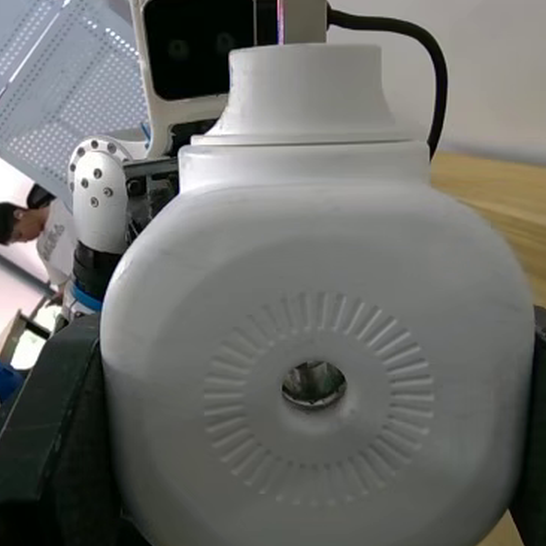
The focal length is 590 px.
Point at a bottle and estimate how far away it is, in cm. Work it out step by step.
Pixel: (317, 340)
Edge pixels: (103, 314), (531, 314)
Size in the image = 531 - 103 = 428 px
Physical size ≈ 5.5 cm
Distance from the camera = focal length * physical size / size in the image = 590 * 5.5 / 428 = 7.6 cm
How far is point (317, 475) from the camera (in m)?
0.077
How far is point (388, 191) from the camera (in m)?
0.075
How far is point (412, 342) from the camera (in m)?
0.074
